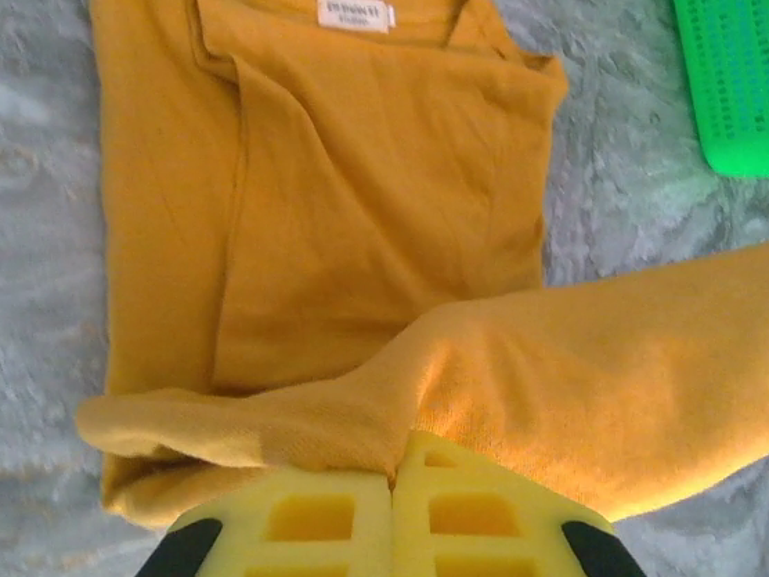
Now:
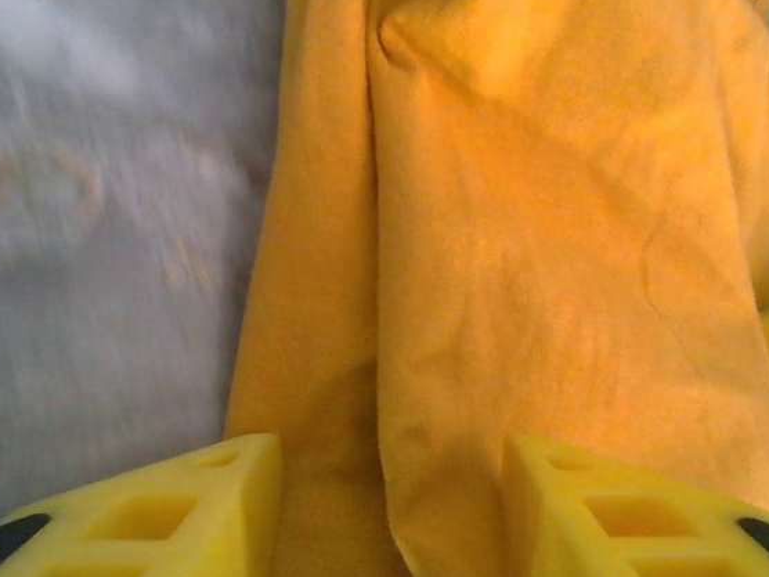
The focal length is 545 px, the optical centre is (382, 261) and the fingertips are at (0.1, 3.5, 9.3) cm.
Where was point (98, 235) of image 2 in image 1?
[37, 181]
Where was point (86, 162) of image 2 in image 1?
[29, 152]
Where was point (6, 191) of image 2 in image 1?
out of view
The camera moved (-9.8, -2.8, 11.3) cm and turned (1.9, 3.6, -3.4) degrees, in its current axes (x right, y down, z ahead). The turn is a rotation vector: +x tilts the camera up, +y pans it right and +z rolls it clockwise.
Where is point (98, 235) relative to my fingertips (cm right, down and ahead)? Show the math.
In image 1: (37, 181)
Lens distortion: too large to triangulate
Depth ≈ 8.2 cm
Right of the camera = (x - centre x) · depth / focal length = (98 - 382) · 8.2 / 545 = -4.3 cm
Down from the camera = (y - centre y) · depth / focal length = (235 - 261) · 8.2 / 545 = -0.4 cm
Offset = (right, down, depth) - fingertips = (-4.3, -0.4, 8.2) - (0.1, 3.5, 9.3) = (-4.4, -3.9, -1.1) cm
Between the fingers? no
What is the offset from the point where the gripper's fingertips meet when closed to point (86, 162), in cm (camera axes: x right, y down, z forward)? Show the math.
In image 1: (29, 152)
Lens distortion: too large to triangulate
Depth ≈ 8.2 cm
Right of the camera = (x - centre x) · depth / focal length = (86 - 382) · 8.2 / 545 = -4.5 cm
Down from the camera = (y - centre y) · depth / focal length = (162 - 261) · 8.2 / 545 = -1.5 cm
Offset = (right, down, depth) - fingertips = (-4.5, -1.5, 8.2) - (0.1, 3.5, 9.3) = (-4.6, -5.0, -1.1) cm
Between the fingers? no
